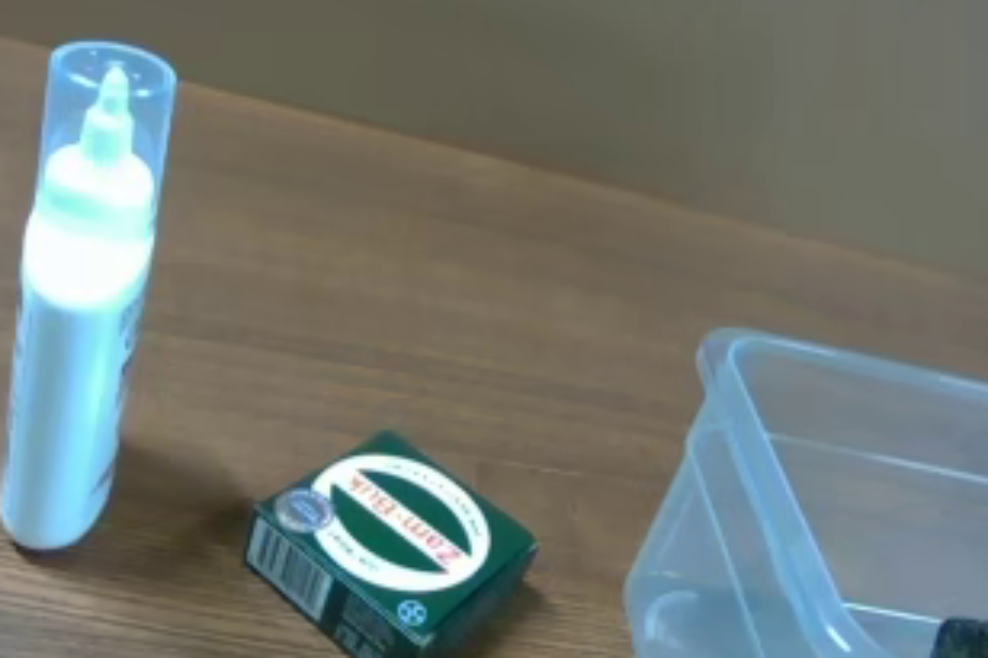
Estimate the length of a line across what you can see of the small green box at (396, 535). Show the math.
Real size ≈ 6.1 cm
Edge pixels: (319, 624), (448, 477)
Size in pixels = sqrt((448 - 319)^2 + (624 - 477)^2) = 196 px
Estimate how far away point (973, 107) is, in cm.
61.6
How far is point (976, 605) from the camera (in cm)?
37.3
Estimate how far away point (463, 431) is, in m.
0.396
